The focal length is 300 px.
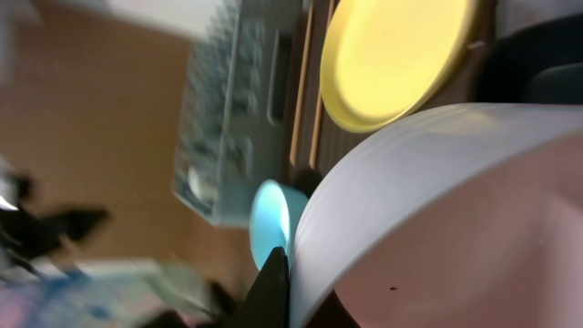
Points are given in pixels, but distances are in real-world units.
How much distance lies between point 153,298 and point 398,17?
44.19 inches

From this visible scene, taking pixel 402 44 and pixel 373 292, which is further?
pixel 402 44

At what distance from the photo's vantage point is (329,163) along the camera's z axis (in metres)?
0.360

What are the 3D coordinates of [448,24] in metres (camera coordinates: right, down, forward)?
(0.124, -0.107, 0.227)

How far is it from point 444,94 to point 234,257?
0.541 meters

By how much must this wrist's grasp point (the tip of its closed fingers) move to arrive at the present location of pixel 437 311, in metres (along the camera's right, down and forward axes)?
(0.062, 0.027, 0.028)

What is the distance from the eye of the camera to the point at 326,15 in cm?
40.4

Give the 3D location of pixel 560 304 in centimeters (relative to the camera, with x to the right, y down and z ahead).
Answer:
(9.9, 5.2, 10.8)

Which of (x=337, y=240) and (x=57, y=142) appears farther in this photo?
(x=57, y=142)

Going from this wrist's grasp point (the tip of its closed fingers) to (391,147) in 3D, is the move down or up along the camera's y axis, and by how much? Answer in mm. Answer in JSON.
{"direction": "up", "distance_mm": 39}

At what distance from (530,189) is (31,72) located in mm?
1156

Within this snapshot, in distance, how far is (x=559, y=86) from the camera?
167mm

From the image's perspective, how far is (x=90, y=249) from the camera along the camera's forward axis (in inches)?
36.76

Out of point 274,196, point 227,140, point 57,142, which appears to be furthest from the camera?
point 57,142

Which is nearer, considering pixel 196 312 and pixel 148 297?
pixel 196 312

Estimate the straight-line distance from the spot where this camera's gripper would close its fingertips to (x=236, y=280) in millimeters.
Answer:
571

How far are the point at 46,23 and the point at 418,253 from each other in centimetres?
116.2

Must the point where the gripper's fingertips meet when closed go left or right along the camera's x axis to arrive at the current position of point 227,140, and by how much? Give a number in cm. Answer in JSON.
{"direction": "left", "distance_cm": 9.2}

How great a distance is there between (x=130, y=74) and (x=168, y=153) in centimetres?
28.6

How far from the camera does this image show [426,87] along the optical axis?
225mm

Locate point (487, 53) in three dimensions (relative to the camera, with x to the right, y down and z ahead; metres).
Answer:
(0.116, -0.064, 0.171)

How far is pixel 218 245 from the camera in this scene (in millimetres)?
761

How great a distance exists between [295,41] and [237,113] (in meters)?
0.152

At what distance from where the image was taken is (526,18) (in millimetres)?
182

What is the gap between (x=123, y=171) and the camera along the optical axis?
3.183 ft

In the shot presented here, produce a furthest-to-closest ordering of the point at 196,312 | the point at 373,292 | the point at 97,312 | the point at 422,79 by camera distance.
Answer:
1. the point at 97,312
2. the point at 196,312
3. the point at 422,79
4. the point at 373,292

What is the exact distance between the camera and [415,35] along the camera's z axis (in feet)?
0.850
